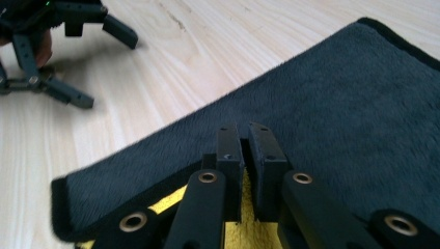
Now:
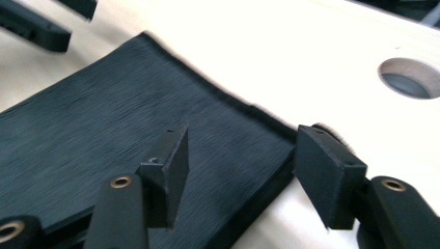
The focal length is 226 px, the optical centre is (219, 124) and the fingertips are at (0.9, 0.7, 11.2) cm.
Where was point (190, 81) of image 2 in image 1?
[438, 73]
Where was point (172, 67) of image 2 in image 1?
[412, 57]
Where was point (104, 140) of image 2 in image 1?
[350, 124]
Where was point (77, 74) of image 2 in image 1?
[301, 56]
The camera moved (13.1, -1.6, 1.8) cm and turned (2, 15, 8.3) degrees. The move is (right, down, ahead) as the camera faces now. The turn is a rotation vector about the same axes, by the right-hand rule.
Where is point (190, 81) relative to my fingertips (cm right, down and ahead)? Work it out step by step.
In image 1: (438, 73)
Lens distortion: small
Corrected for the turn = (438, 73) rotated by (-2, -15, -8.3) degrees = (337, 68)
Disparity in x = 337 - 190 = 147 px
Pixels from centre = 337 - 219 = 118 px
Depth = (focal length · move right - pixels from centre · move ahead) / disparity = (226 · 13.1 - 118 · 1.8) / 147 = (2960.6 - 212.4) / 147 = 2748.2 / 147 = 18.7 cm
Right of the camera = (x - centre x) · depth / focal length = (190 - 219) · 18.7 / 226 = -2.4 cm
Down from the camera = (y - centre y) · depth / focal length = (81 - 124) · 18.7 / 226 = -3.6 cm
Offset = (right, down, depth) - fingertips = (-2.4, -3.6, 18.7) - (0.9, 0.7, 11.2) = (-3.3, -4.3, 7.5) cm
Is that point where the fingertips would close? no
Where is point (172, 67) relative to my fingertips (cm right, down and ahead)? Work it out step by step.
In image 1: (412, 57)
Lens distortion: small
Corrected for the turn = (412, 57) rotated by (-2, -15, -8.3) degrees = (317, 56)
Disparity in x = 317 - 172 = 145 px
Pixels from centre = 317 - 219 = 98 px
Depth = (focal length · move right - pixels from centre · move ahead) / disparity = (226 · 13.1 - 98 · 1.8) / 145 = (2960.6 - 176.4) / 145 = 2784.2 / 145 = 19.2 cm
Right of the camera = (x - centre x) · depth / focal length = (172 - 219) · 19.2 / 226 = -4.0 cm
Down from the camera = (y - centre y) · depth / focal length = (67 - 124) · 19.2 / 226 = -4.8 cm
Offset = (right, down, depth) - fingertips = (-4.0, -4.8, 19.2) - (0.9, 0.7, 11.2) = (-4.9, -5.5, 8.0) cm
Is that point where the fingertips would close? no
